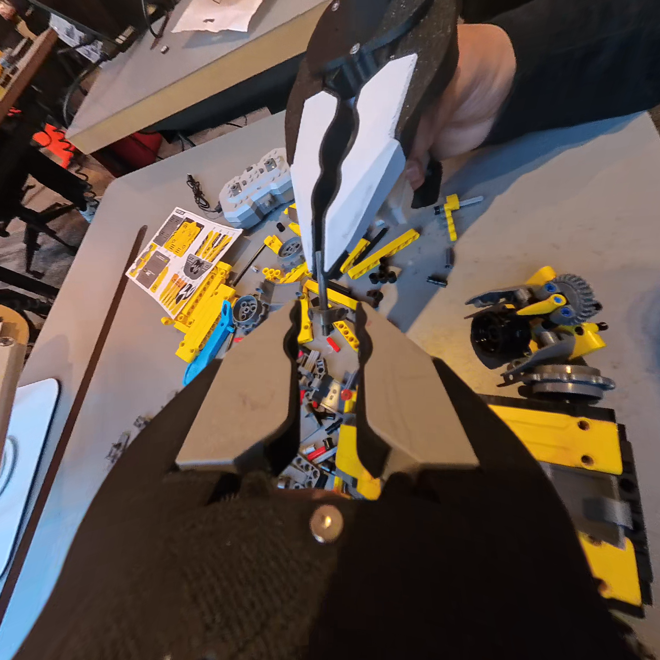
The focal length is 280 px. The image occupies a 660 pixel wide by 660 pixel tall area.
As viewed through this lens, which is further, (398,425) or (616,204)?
(616,204)

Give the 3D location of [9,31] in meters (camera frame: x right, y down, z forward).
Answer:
(-2.974, -2.769, 2.572)

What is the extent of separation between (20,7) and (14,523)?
5138 mm

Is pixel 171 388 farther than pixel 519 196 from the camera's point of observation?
Yes

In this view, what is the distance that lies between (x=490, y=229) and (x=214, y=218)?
13.26 inches

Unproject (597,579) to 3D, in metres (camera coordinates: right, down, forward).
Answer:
(0.114, 0.106, 0.118)

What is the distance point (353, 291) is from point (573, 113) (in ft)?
0.726

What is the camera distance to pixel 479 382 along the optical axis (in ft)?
0.638

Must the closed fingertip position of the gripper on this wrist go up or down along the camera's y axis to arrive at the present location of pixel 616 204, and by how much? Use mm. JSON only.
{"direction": "up", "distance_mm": 77}

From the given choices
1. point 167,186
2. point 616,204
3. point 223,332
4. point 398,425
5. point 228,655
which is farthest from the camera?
point 167,186

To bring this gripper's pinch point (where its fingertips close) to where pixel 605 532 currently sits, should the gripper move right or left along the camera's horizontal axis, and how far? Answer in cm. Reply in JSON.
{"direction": "right", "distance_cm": 10.4}

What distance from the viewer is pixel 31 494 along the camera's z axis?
0.321m

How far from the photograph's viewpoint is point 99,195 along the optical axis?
2108 millimetres

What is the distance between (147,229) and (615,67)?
54.4cm

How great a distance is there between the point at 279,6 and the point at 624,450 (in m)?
0.544

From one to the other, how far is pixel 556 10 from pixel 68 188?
2549 mm

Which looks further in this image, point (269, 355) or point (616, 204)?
point (616, 204)

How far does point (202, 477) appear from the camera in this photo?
2.39 inches

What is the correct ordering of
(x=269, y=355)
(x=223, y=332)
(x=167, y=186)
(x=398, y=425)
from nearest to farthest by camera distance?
(x=398, y=425)
(x=269, y=355)
(x=223, y=332)
(x=167, y=186)

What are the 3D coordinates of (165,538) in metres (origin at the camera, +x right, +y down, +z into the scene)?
(-0.028, 0.036, 0.048)

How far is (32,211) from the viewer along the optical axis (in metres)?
1.871

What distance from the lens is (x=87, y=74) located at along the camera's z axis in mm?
472

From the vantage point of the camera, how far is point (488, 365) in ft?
0.642

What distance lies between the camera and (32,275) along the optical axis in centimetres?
207.4

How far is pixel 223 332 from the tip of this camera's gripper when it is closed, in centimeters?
17.7

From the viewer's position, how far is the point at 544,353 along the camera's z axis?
0.530 feet

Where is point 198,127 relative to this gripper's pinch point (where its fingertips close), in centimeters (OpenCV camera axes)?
(-22.7, -33.6, 32.8)
